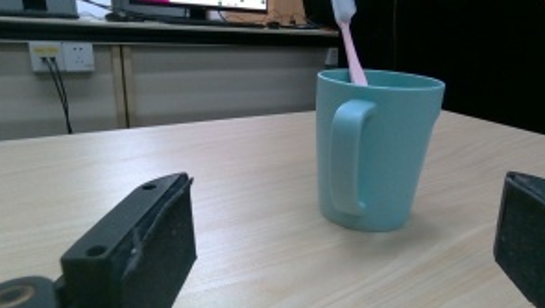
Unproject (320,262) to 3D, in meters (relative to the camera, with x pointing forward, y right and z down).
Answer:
(0.235, 0.029, 0.065)

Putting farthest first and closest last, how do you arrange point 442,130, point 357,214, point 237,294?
point 442,130, point 357,214, point 237,294

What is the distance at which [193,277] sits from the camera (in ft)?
0.72

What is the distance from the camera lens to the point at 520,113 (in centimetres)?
97.7

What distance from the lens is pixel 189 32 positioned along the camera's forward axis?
3.951 feet

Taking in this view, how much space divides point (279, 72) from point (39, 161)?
139.7cm

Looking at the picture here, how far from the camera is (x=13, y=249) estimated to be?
0.24m

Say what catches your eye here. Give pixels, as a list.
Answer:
- pink toothbrush (346,30)

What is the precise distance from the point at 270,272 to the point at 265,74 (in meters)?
1.51

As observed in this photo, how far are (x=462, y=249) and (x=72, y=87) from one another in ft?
4.39

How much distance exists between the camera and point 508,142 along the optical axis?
0.50 m

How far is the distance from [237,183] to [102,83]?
1.18 metres

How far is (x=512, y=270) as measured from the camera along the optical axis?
0.285ft

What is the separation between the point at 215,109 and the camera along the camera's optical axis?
1619 millimetres

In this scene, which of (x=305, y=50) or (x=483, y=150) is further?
(x=305, y=50)

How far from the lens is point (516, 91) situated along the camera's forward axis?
0.98m

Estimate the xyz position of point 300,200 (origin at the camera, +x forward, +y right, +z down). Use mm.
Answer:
(317, 22, 37)

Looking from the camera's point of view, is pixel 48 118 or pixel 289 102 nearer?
pixel 48 118
